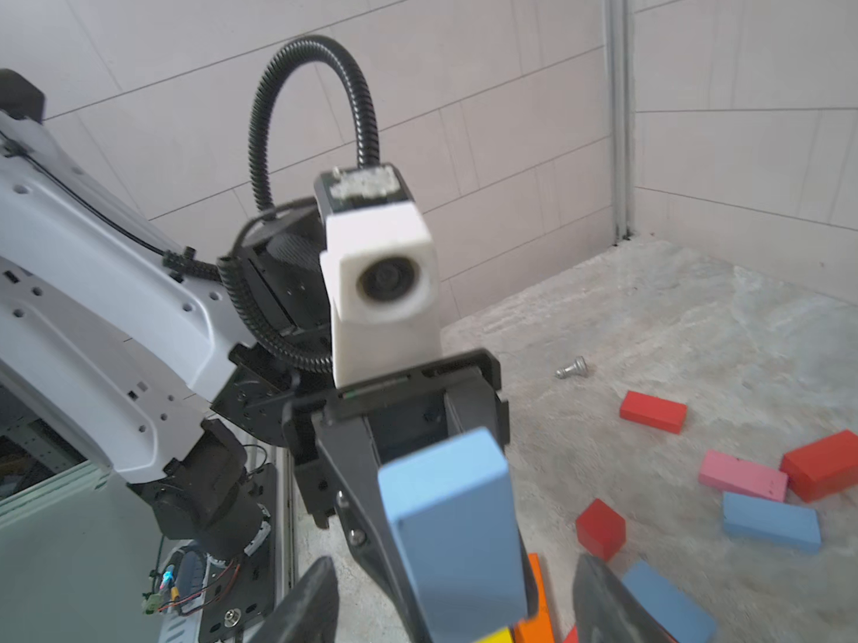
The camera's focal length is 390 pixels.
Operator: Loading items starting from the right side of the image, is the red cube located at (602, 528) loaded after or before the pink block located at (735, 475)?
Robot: after
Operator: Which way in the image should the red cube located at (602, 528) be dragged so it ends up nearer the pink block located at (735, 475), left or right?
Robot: right
